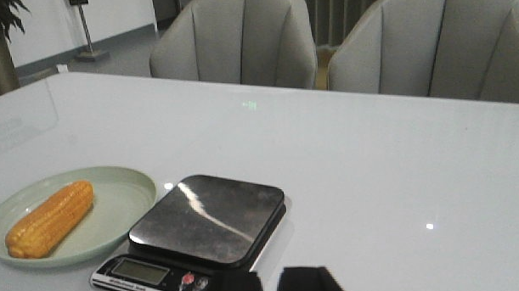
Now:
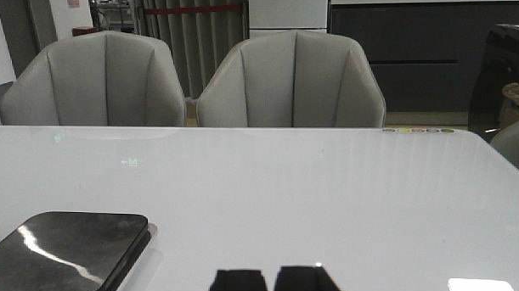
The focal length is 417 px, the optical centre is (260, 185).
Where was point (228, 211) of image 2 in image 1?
[358, 189]
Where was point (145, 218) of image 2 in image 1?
[281, 191]
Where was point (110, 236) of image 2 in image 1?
[251, 206]
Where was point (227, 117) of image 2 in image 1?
[358, 79]
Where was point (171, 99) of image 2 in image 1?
[302, 57]
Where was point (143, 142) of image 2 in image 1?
[276, 106]
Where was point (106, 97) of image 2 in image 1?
[241, 52]
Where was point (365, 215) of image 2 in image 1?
[512, 212]
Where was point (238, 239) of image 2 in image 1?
[367, 221]
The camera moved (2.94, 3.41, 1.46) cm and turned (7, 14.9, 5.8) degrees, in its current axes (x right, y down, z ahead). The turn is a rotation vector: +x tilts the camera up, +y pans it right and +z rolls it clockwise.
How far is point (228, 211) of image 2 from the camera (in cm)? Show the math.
Match in image 1: (358, 189)
Lens distortion: small
Corrected for the turn = (358, 189) rotated by (-7, -14.9, -5.8) degrees = (251, 235)
Disparity in y = 235 - 211 = 24 px
Pixels from centre = 235 - 185 = 50 px
Depth = (focal length * move down - pixels from centre * move ahead) / disparity = (417 * 3.41 - 50 * 1.46) / 24 = (1421.97 - 73) / 24 = 1348.97 / 24 = 56.2 cm
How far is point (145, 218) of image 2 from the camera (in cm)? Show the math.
Match in image 1: (281, 191)
Lens distortion: small
Corrected for the turn = (281, 191) rotated by (-7, -14.9, -5.8) degrees = (174, 247)
Disparity in x = 174 - 145 = 29 px
Pixels from centre = 174 - 260 = -86 px
Depth = (focal length * move right - pixels from centre * move ahead) / disparity = (417 * 2.94 - (-86) * 1.46) / 29 = (1225.98 - (-125.56)) / 29 = 1351.54 / 29 = 46.6 cm
